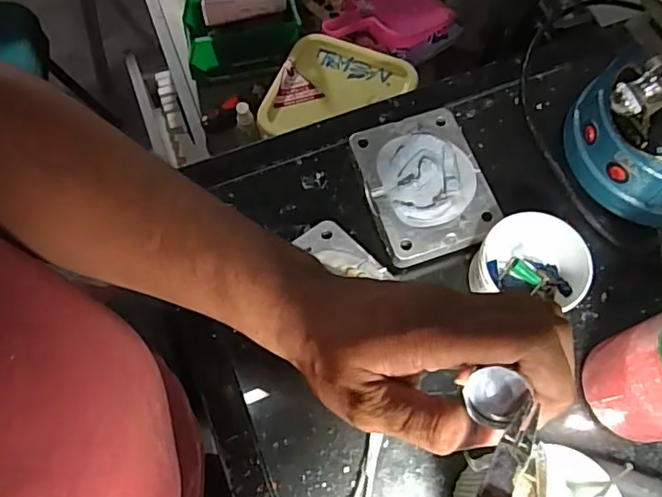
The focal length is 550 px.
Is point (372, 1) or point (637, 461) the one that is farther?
point (372, 1)

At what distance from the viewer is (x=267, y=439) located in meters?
0.476

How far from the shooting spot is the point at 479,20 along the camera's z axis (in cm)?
81.4

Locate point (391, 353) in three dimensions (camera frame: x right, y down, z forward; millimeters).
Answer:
(25, 44, 229)

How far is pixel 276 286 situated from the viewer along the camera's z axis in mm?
278

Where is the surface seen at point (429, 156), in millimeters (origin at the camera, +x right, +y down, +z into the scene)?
(95, -89, 534)

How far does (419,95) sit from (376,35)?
25.5cm

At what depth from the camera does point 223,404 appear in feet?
1.601

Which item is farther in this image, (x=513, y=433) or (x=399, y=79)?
(x=399, y=79)

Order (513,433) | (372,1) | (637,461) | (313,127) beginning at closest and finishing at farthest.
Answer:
(513,433) < (637,461) < (313,127) < (372,1)

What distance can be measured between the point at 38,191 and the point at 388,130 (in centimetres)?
34.0

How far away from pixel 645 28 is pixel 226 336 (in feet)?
1.451

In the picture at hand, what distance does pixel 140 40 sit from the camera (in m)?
1.726

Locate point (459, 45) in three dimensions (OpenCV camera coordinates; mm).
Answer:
(194, -306, 829)

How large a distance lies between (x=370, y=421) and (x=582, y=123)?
422mm

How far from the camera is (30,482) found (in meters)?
0.209

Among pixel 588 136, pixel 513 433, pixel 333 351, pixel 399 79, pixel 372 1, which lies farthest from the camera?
pixel 372 1

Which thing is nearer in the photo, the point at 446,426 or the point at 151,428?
the point at 446,426

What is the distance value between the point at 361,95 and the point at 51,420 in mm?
575

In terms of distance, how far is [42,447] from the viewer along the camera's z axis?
0.219 metres

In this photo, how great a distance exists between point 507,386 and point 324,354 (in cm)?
8.1

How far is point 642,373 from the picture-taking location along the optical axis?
0.408 m

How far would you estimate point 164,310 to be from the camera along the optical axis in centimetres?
50.9
